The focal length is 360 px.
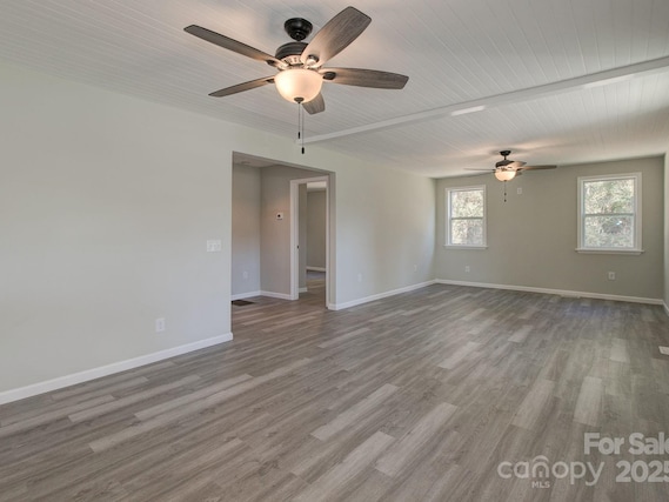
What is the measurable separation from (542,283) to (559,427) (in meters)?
5.67

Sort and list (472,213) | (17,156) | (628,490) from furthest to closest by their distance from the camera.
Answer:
(472,213)
(17,156)
(628,490)

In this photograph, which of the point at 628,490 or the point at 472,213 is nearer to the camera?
the point at 628,490

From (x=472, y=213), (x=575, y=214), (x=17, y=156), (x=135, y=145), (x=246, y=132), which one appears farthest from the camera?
(x=472, y=213)

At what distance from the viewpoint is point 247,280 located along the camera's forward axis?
22.9 feet

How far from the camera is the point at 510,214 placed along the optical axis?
25.0 ft

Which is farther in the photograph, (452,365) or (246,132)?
(246,132)

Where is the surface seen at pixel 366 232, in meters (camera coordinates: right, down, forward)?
(0.56, -0.33, 6.41)

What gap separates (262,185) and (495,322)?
4.83 m

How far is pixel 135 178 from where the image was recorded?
3328 millimetres

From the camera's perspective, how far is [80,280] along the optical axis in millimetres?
3010

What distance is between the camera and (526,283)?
7527 mm

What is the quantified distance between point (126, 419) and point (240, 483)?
1135 millimetres

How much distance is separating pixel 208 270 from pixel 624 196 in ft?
23.3

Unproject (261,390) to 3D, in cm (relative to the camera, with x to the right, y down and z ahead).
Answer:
(-59, 112, 288)

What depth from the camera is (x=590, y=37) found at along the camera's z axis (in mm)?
2334

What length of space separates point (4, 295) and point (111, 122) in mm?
1629

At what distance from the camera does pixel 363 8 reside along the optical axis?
2002 millimetres

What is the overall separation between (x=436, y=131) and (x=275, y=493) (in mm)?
4111

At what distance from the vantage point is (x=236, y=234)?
6.82m

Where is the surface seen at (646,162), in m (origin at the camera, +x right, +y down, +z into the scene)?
(5.31, -1.50, 6.22)

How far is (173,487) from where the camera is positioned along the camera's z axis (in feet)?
5.86

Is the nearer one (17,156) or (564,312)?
(17,156)
